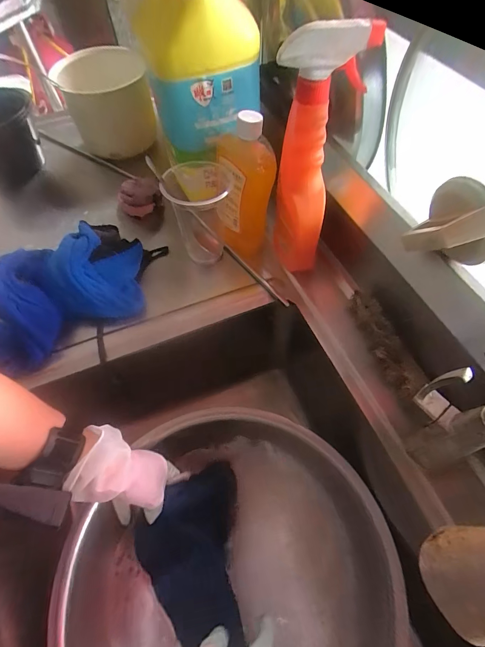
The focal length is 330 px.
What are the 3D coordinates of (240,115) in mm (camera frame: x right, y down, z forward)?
(-3, -237, 380)

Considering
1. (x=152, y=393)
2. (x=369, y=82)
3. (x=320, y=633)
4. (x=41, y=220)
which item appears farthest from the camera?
(x=41, y=220)

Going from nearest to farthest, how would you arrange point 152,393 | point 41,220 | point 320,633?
point 320,633 → point 152,393 → point 41,220

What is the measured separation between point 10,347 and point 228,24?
0.42 meters

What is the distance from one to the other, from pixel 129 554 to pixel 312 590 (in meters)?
0.26

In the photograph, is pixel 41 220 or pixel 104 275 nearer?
pixel 104 275

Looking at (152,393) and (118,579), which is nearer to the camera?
(118,579)

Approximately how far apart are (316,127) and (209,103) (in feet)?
0.50

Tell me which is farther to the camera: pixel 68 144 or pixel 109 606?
pixel 68 144

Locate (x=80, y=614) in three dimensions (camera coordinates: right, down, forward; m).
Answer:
(-0.214, 0.382, 0.438)

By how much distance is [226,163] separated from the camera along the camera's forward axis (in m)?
0.41

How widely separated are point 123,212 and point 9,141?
0.33 metres

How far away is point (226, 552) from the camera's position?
1.529 ft

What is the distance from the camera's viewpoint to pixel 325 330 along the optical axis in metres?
0.42

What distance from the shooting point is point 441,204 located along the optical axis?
0.30 metres

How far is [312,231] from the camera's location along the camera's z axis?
41.3 centimetres

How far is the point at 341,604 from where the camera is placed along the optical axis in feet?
1.38

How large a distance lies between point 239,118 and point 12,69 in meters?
1.63

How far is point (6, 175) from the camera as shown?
2.389 ft

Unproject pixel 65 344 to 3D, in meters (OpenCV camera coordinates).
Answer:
(-0.220, 0.027, 0.413)

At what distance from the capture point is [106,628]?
42.7 cm

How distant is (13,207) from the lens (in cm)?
66.1

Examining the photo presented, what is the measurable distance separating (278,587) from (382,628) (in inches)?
5.08
